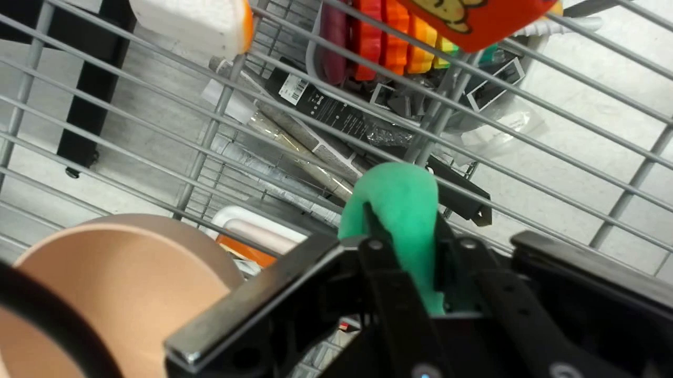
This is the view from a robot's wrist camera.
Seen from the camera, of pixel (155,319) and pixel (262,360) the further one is pixel (155,319).
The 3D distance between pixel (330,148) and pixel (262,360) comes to sixty-seven centimetres.
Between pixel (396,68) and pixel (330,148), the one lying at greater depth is pixel (330,148).
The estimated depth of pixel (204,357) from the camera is eight centimetres.
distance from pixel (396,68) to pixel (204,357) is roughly fifty-five centimetres
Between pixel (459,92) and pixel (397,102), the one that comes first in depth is pixel (459,92).
